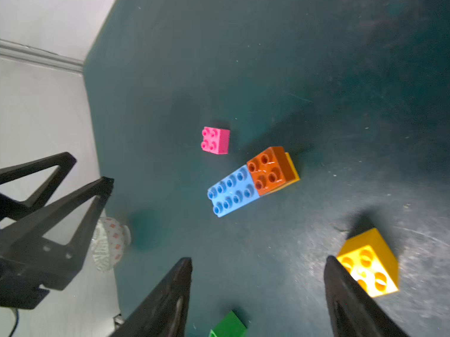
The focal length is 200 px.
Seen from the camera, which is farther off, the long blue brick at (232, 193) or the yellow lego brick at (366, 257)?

the long blue brick

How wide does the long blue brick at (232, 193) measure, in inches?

roughly 1.2 in

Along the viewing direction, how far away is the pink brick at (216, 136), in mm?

roughly 270 mm

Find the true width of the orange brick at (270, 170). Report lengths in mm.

roughly 36 mm

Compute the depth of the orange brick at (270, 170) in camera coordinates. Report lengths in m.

roughly 0.175 m

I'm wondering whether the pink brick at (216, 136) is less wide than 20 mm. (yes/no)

no

